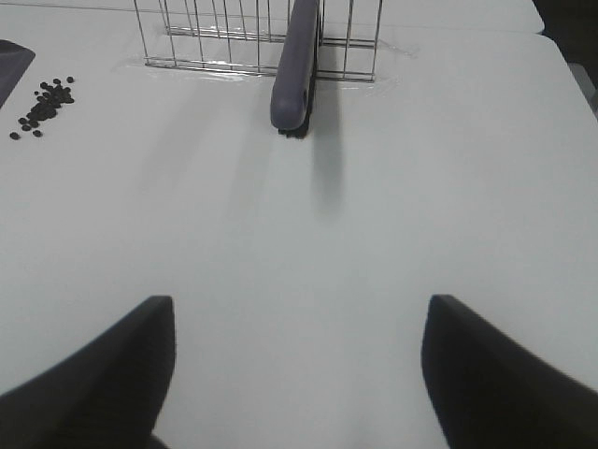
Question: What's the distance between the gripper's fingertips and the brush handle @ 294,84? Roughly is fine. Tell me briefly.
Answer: Distance is 28 cm.

